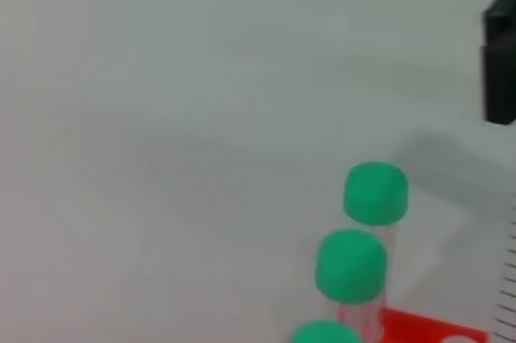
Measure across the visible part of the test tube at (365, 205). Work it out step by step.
Actual span ≈ 2.0 cm
Endpoints: (344, 199), (403, 216)
Apparent span = √((403 − 344)² + (216 − 199)²) = 61 px
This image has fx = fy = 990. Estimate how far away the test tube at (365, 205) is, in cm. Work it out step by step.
Distance = focal length × actual span / apparent span = 990 × 2.0 / 61 = 32.5 cm
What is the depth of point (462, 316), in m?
0.439
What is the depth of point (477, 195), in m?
0.512
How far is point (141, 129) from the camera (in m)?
0.530
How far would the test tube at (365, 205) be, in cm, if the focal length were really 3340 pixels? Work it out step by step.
Distance = focal length × actual span / apparent span = 3340 × 2.0 / 61 = 109.5 cm
